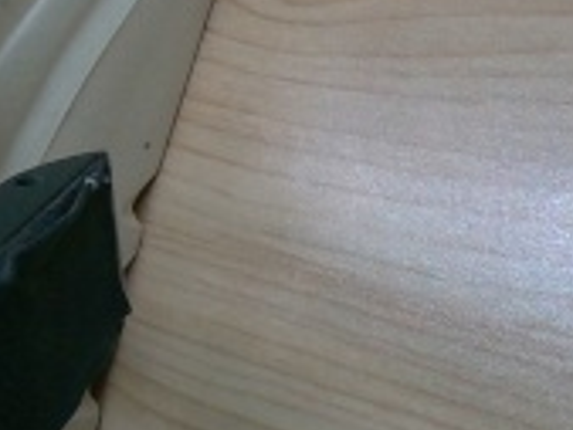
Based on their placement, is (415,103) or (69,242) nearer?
(69,242)

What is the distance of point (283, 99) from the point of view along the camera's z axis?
0.14 meters

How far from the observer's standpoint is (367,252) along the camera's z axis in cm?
12.3

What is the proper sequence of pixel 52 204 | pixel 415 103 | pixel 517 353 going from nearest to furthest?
1. pixel 52 204
2. pixel 517 353
3. pixel 415 103

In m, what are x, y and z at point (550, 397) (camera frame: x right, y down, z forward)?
(0.038, 0.026, 0.104)

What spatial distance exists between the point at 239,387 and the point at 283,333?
0.036 feet

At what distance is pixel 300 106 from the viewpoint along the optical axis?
0.14 meters

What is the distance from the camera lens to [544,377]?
0.11m

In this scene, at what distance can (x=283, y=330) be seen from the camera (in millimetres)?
124

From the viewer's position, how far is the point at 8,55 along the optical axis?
112 mm

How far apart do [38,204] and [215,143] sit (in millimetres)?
62

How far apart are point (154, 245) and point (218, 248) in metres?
0.01

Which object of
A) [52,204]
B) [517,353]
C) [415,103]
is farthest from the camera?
[415,103]

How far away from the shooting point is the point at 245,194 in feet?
0.45

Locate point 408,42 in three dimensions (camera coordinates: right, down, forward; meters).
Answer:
(0.023, -0.032, 0.134)

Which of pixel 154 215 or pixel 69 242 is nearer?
pixel 69 242

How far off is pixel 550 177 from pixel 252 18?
70mm

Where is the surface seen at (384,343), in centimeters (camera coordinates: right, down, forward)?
(1.6, 2.0, 11.7)

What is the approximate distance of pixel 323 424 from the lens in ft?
0.38

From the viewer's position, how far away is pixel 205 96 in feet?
0.48

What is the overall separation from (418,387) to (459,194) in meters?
0.03

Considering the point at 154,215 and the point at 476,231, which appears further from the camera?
the point at 154,215
